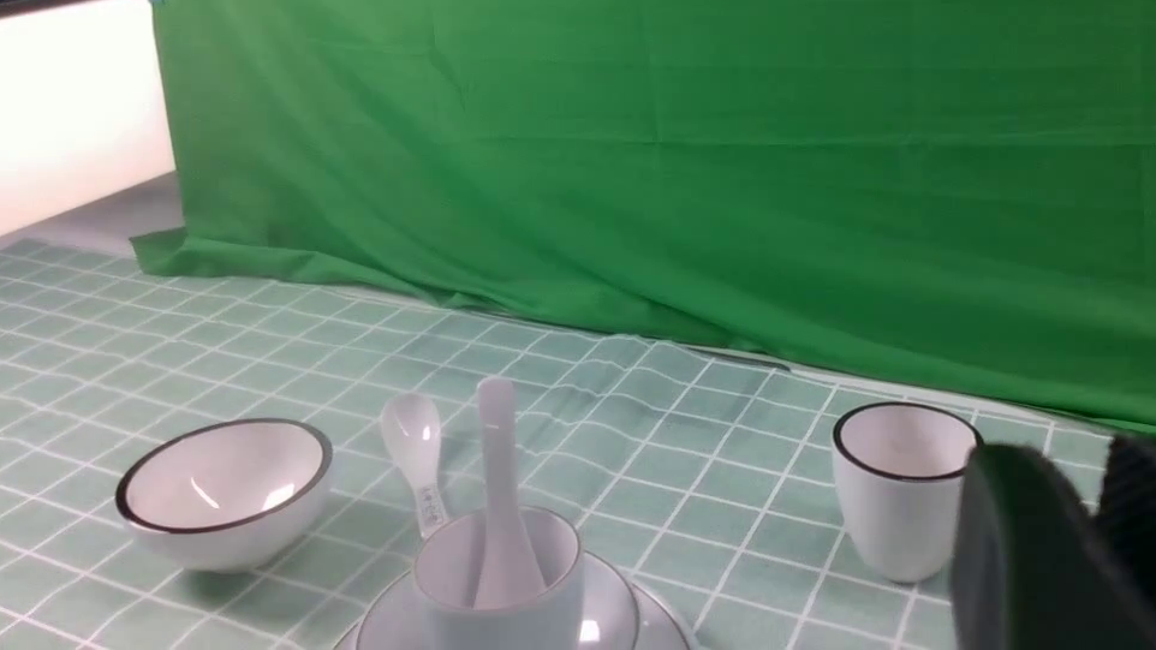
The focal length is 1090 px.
[INFO] the white bowl at pixel x=222, y=495 width (real): 4in.
[INFO] the white bowl at pixel x=222, y=495 distance from viewpoint: 25in.
